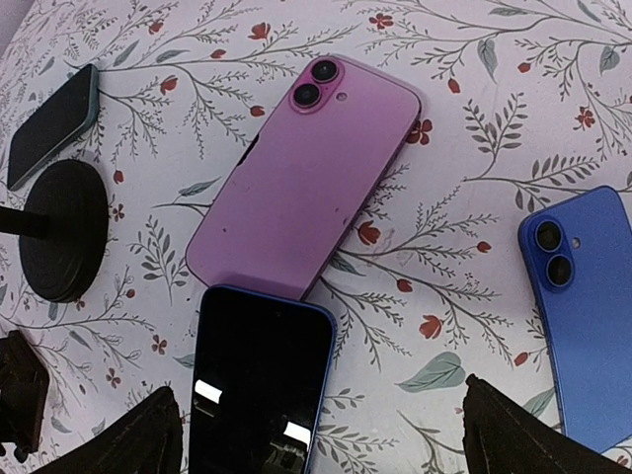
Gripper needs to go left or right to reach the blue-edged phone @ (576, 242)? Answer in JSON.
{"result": "right"}
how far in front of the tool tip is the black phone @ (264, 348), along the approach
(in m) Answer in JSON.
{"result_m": 0.06}
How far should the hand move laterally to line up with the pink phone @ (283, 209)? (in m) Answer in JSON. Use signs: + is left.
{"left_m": 0.02}
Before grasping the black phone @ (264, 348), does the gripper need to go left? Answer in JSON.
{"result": true}
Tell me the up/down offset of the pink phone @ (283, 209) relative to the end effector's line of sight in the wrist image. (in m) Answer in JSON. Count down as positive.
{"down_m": -0.03}
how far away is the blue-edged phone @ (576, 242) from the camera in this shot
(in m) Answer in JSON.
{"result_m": 0.14}
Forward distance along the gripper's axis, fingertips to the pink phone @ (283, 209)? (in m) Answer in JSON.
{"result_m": 0.10}
